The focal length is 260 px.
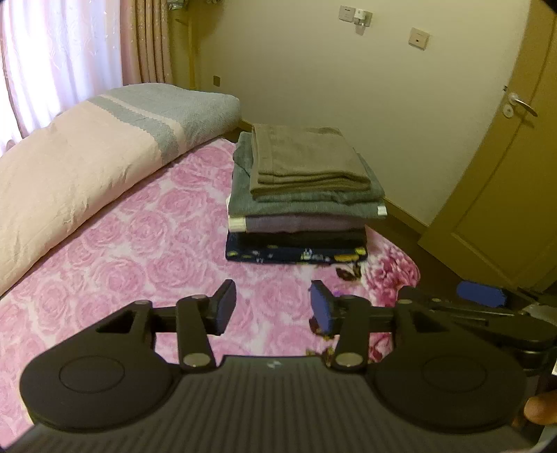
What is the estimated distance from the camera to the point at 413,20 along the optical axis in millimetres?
814

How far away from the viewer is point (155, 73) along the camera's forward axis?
4.692 feet

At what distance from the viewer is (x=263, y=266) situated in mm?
565

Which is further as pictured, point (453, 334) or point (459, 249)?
point (459, 249)

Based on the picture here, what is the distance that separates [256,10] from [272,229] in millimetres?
1526

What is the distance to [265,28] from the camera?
1.277m

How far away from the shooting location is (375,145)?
1.348 meters

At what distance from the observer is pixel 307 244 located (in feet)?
1.849

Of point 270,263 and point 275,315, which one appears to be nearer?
point 275,315

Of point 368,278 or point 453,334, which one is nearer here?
point 453,334

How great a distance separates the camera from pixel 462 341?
56 mm

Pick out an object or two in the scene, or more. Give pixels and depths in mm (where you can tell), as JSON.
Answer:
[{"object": "pink rose blanket", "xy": [139, 251], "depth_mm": 555}, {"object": "door", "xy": [505, 174]}, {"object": "curtains", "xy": [70, 52]}]

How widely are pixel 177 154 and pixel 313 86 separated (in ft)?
3.274

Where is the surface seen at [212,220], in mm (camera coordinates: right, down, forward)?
(-152, -7, 641)

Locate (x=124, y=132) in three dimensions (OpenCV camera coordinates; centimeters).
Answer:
(-46.9, -28.3, 68.8)

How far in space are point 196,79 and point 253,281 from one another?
1.817 metres

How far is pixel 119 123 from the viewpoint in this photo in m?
0.729

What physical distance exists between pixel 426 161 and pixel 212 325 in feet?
4.729
